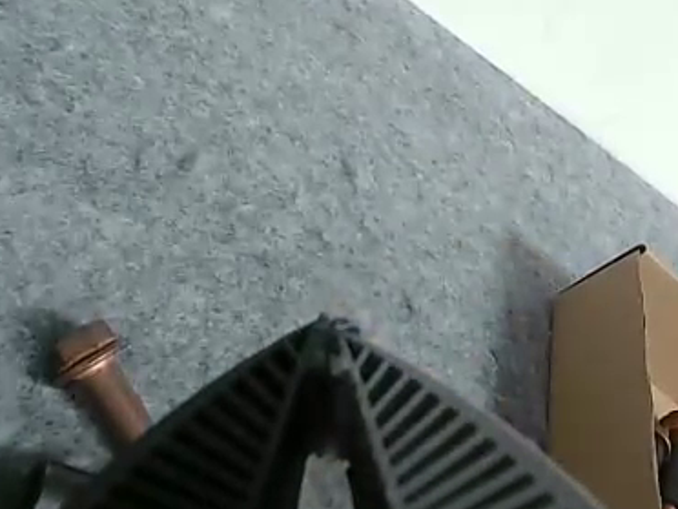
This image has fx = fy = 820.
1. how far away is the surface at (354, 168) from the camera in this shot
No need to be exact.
0.33 metres.
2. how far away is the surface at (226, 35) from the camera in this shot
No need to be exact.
0.32 metres.
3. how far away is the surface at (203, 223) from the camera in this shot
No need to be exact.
0.26 metres.
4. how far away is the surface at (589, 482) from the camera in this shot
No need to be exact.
0.29 metres.
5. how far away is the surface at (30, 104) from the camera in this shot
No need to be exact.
0.24 metres.
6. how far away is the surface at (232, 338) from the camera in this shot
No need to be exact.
0.24 metres.
